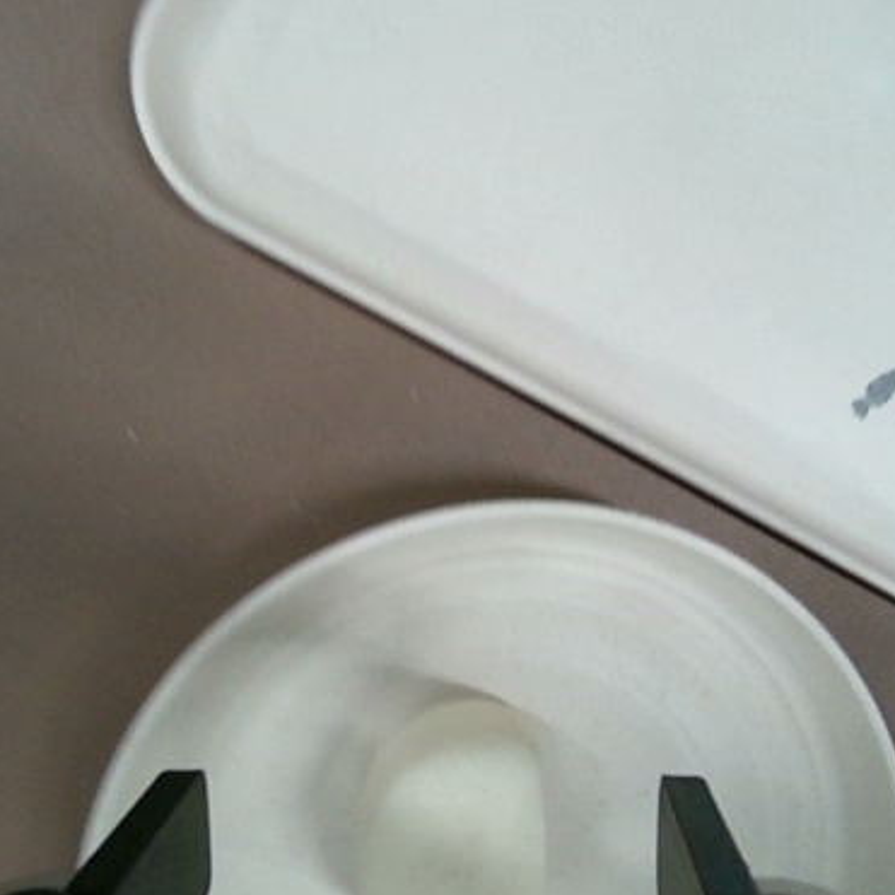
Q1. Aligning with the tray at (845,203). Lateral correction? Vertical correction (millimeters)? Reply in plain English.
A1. The planar move that aligns the end effector with the tray at (845,203) is 98 mm right and 127 mm up.

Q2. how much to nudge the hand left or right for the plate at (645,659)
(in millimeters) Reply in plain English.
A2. Measured left/right from the fingertips, the plate at (645,659) sits 48 mm right.

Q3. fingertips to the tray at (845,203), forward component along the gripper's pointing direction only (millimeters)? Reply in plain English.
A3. The fingertips would draw even with the tray at (845,203) after a forward move of 78 mm.

